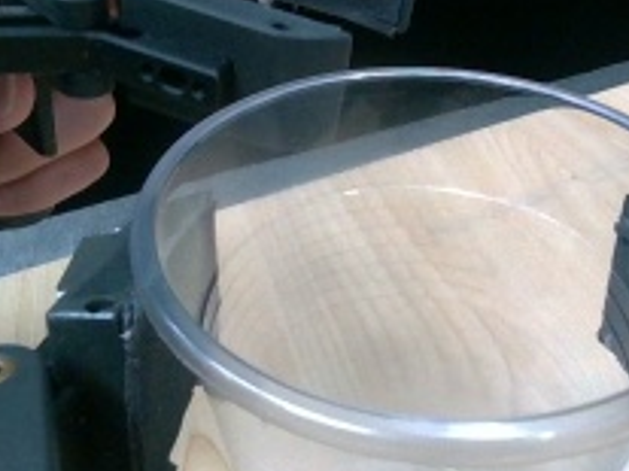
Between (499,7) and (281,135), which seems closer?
(281,135)

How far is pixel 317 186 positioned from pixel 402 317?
2.5 cm

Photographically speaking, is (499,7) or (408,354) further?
(499,7)

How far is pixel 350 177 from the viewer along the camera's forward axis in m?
0.098

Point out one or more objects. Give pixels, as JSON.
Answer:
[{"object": "clear plastic cup", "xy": [442, 305]}]

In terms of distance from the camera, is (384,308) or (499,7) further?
(499,7)

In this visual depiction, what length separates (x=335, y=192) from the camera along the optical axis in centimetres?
9.8

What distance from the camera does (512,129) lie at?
92 millimetres

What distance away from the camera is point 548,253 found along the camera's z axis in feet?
0.307

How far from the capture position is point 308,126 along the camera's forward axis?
96 mm

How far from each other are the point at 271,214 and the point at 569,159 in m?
0.042

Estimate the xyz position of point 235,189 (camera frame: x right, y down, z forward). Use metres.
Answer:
(-0.011, -0.006, 0.091)

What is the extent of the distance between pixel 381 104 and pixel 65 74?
0.067m

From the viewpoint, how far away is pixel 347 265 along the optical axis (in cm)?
10.1

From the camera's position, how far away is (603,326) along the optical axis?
8.9 centimetres

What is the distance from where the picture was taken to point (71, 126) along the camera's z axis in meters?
0.173

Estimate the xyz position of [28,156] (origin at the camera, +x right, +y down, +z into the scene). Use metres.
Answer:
(-0.075, -0.021, 0.178)
